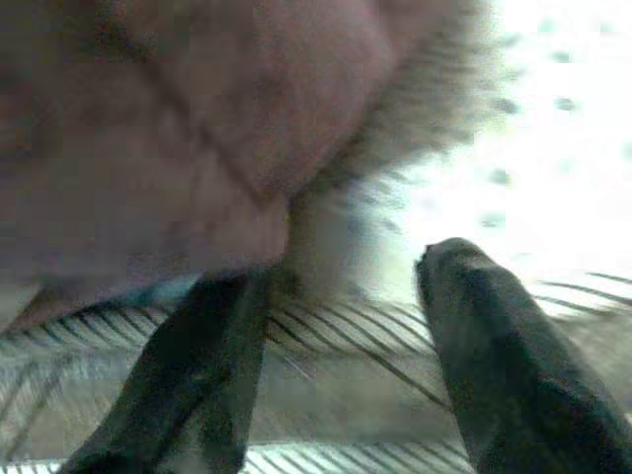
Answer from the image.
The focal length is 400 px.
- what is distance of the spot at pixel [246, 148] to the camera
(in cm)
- 6.3 cm or so.
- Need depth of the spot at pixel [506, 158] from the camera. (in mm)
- About 109 mm.
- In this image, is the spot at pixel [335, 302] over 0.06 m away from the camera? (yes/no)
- Yes
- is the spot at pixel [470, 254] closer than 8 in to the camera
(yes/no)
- Yes
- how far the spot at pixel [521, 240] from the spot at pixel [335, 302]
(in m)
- I get 0.050 m.
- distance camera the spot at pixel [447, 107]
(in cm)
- It's 11.3 cm away.
